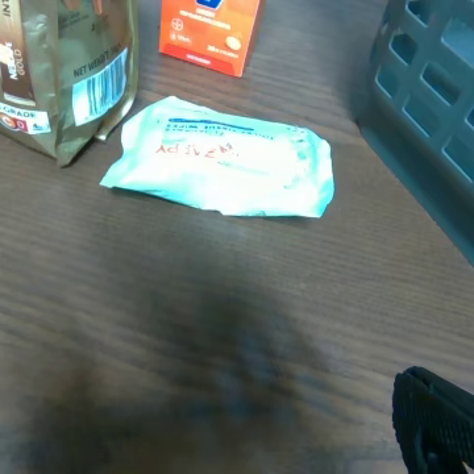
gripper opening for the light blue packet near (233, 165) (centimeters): 5.6
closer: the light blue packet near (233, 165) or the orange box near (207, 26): light blue packet
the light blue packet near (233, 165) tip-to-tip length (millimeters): 126
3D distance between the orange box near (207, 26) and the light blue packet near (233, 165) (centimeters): 12.9
